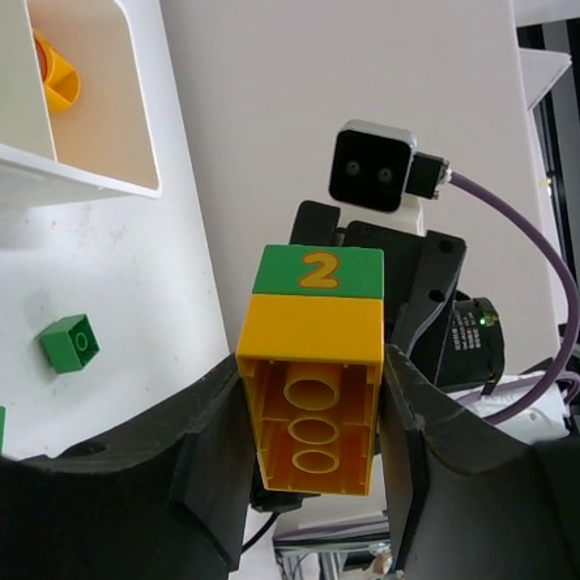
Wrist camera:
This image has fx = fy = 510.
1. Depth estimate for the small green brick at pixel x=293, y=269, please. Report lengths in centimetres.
I'd say 13 cm.
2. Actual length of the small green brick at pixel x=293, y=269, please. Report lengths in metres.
I'd say 0.03 m.
